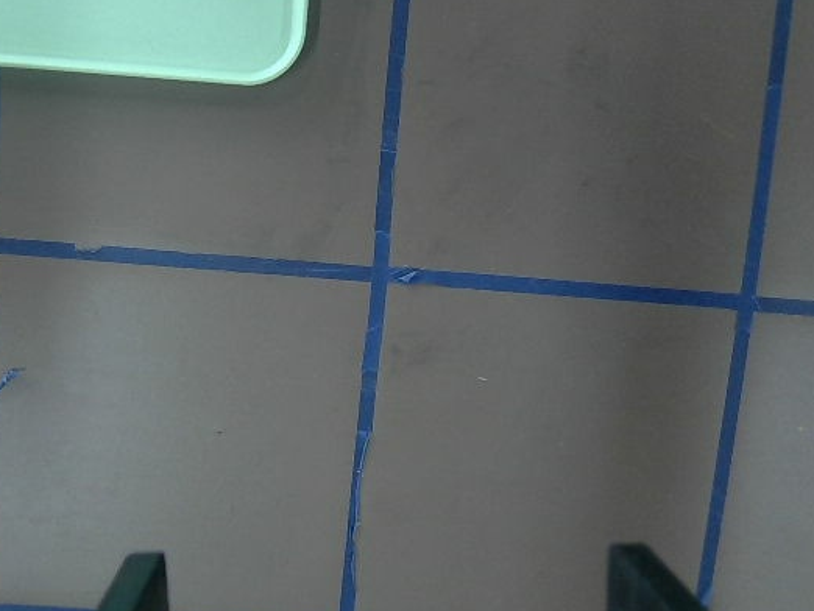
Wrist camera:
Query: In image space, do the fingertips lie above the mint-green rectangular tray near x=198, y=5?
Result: No.
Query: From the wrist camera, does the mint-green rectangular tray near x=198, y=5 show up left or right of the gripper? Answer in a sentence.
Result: Relative to the end effector, the mint-green rectangular tray near x=198, y=5 falls on the left.
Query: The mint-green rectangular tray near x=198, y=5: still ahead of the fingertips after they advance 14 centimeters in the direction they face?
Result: yes
